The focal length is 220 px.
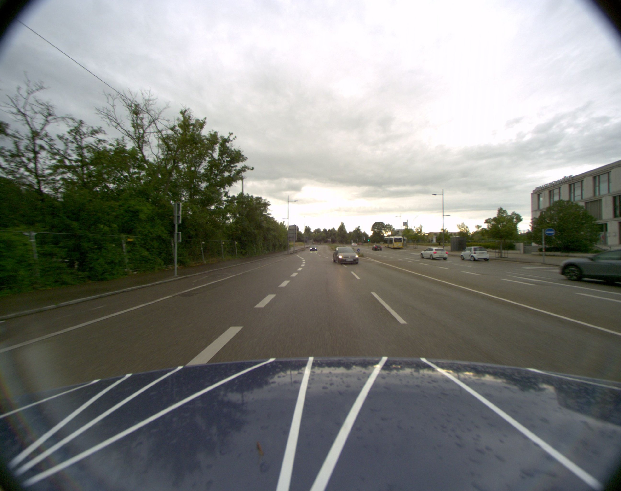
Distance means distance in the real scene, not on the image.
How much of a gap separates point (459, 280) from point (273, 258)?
21254 mm

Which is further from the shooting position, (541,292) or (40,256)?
(40,256)

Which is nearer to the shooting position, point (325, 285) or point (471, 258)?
point (325, 285)

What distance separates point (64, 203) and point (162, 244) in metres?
5.06

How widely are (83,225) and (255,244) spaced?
856 inches

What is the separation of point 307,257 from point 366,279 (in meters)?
18.8

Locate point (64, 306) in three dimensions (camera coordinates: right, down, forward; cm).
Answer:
(-689, 162, 607)

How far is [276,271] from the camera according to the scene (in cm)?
1488

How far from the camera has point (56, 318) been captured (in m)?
5.41

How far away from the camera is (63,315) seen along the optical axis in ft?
18.2

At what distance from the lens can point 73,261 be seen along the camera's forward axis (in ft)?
29.6

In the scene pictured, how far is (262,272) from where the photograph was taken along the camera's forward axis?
46.9 ft

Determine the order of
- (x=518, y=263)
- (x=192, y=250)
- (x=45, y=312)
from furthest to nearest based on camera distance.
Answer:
(x=518, y=263), (x=192, y=250), (x=45, y=312)

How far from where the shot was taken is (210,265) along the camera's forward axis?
683 inches

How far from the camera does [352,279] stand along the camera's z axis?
10.5m

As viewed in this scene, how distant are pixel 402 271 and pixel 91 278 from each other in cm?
1532

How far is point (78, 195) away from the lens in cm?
949

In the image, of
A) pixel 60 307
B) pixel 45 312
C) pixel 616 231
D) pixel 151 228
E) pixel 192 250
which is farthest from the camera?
pixel 616 231

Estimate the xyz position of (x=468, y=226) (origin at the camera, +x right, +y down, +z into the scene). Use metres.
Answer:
(36.21, -4.93, 50.28)

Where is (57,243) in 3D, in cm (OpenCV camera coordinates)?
(-1021, -17, 877)

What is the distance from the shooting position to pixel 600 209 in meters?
34.8

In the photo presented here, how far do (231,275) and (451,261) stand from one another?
22765mm

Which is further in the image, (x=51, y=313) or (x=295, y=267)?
(x=295, y=267)
